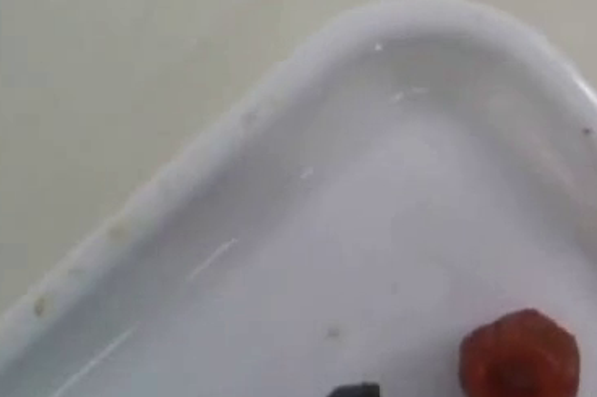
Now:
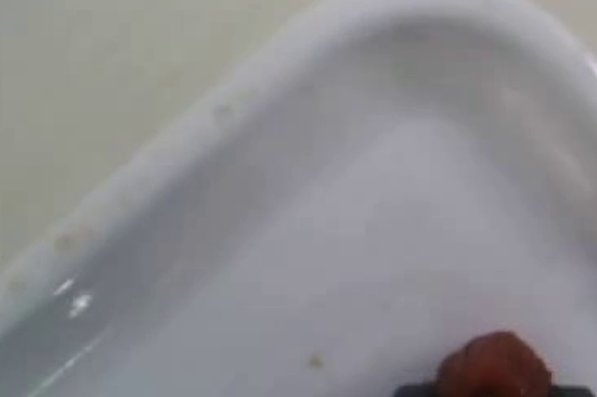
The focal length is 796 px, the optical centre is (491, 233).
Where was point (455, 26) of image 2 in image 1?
[448, 41]
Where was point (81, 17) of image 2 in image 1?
[128, 38]
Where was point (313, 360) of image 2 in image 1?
[332, 331]
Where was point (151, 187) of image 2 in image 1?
[190, 184]
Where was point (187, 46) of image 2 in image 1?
[219, 62]
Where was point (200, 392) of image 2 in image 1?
[235, 360]
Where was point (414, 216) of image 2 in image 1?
[416, 205]
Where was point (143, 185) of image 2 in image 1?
[183, 182]
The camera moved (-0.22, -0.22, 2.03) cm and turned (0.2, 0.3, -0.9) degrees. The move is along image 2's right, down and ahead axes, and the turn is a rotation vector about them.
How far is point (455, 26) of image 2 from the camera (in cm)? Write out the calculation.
Match in image 1: (448, 41)
Lens distortion: small
With the camera's turn undone = (448, 41) rotated by (-0.2, -0.3, 0.9) degrees = (447, 43)
Shift in y = 43 - 26 = 17 px
Pixels from centre = 43 - 233 = -190 px
Depth = (focal length · move down - pixels from centre · move ahead) / shift = (796 · (-0.22) - (-190) · 2.03) / 17 = (-175.12 - (-385.7)) / 17 = 210.58 / 17 = 12.4 cm
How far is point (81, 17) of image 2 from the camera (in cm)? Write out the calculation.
Match in image 1: (128, 38)
Lens distortion: small
With the camera's turn undone = (128, 38) rotated by (-0.2, -0.3, 0.9) degrees = (126, 35)
Shift in x = 126 - 81 = 45 px
Pixels from centre = 126 - 491 = -365 px
Depth = (focal length · move right - pixels from centre · move ahead) / shift = (796 · (-0.22) - (-365) · 2.03) / 45 = (-175.12 - (-740.95)) / 45 = 565.83 / 45 = 12.6 cm
